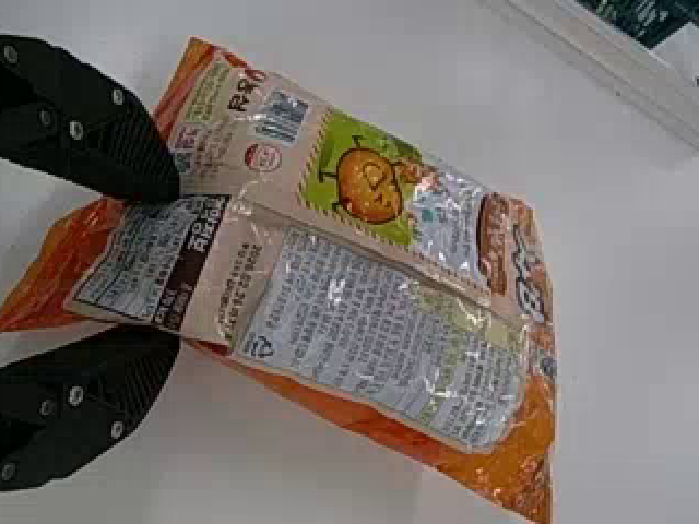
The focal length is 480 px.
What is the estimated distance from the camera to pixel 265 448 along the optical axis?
0.21 metres

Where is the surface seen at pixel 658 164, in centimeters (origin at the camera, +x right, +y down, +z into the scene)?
(29.9, -9.4, 46.7)

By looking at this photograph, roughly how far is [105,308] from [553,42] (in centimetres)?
46.4

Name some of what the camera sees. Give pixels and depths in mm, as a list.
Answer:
- orange bag [376,317]: 185 mm

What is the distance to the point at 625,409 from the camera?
12.56 inches

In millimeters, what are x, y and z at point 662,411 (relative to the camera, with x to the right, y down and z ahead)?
(216, 104, 334)

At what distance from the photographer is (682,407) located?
1.130 ft

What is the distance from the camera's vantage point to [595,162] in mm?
419

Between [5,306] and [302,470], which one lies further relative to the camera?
[302,470]

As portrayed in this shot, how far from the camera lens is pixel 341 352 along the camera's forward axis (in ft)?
0.58

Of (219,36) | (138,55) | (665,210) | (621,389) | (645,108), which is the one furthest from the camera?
(645,108)

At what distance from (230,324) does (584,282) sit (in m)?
0.28

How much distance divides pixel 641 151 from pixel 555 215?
0.562ft

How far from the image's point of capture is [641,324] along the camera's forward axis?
36.0 centimetres

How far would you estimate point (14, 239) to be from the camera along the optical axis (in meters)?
0.19

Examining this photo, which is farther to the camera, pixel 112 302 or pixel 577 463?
pixel 577 463

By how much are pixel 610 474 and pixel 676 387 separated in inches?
4.12

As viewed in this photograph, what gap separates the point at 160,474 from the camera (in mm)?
185
